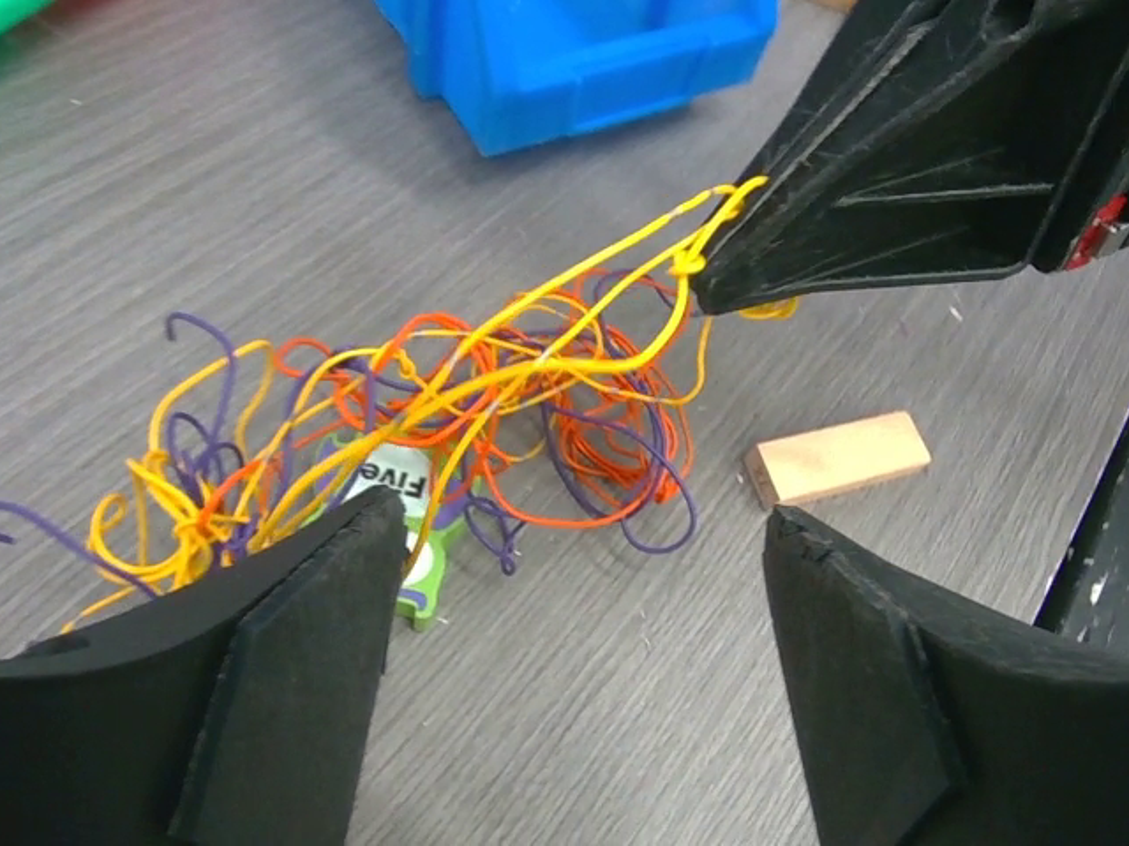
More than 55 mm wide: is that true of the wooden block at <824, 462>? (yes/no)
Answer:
No
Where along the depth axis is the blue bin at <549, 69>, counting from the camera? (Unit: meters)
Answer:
0.306 m
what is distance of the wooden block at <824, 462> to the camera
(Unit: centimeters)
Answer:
30.0 cm
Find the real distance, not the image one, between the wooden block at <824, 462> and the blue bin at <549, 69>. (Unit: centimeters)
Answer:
19.2 cm
